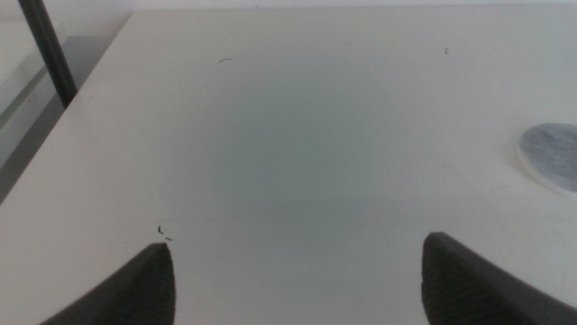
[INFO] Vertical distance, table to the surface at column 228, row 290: 0 in
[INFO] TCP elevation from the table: 4 in
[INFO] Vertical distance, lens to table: 8 in
